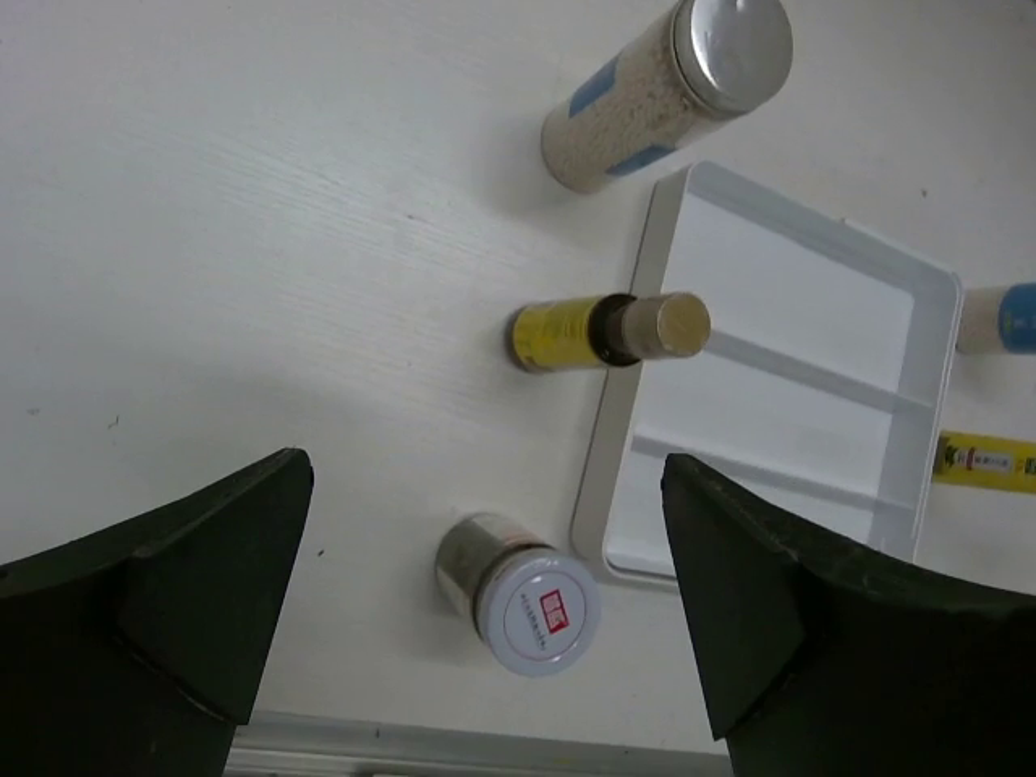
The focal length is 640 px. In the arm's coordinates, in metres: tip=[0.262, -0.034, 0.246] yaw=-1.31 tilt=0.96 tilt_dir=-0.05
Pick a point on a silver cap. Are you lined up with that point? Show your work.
Silver cap: pixel (732, 44)
Where the gripper would land, going straight down: (337, 428)
Offset right in the image ≈ 0.140 m
Offset up in the image ≈ 0.168 m
Image right, in the arm's axes = (cos(yaw), sin(yaw)) = (cos(-1.31), sin(-1.31)) = (0.258, -0.966)
Image up, in the arm's axes = (-sin(yaw), cos(yaw)) = (0.966, 0.258)
Move = offset right × image right + offset up × image up = 0.140 × (0.258, -0.966) + 0.168 × (0.966, 0.258) = (0.198, -0.092) m
Target = tip + move = (0.262, -0.034) + (0.198, -0.092) = (0.460, -0.126) m
Length of the move = √(0.198² + (-0.092)²) = 0.218 m
Lined up (within 0.02 m)? 0.218 ≥ 0.02, so no
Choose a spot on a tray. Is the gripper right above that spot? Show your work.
Tray: pixel (811, 397)
Where the gripper would land, going straight down: (337, 428)
Offset right in the image ≈ 0.352 m
Offset up in the image ≈ 0.019 m
Image right, in the arm's axes = (cos(yaw), sin(yaw)) = (cos(-1.31), sin(-1.31)) = (0.258, -0.966)
Image up, in the arm's axes = (-sin(yaw), cos(yaw)) = (0.966, 0.258)
Move = offset right × image right + offset up × image up = 0.352 × (0.258, -0.966) + 0.019 × (0.966, 0.258) = (0.109, -0.335) m
Target = tip + move = (0.262, -0.034) + (0.109, -0.335) = (0.371, -0.369) m
Length of the move = √(0.109² + (-0.335)²) = 0.352 m
Lined up (within 0.02 m)? 0.352 ≥ 0.02, so no
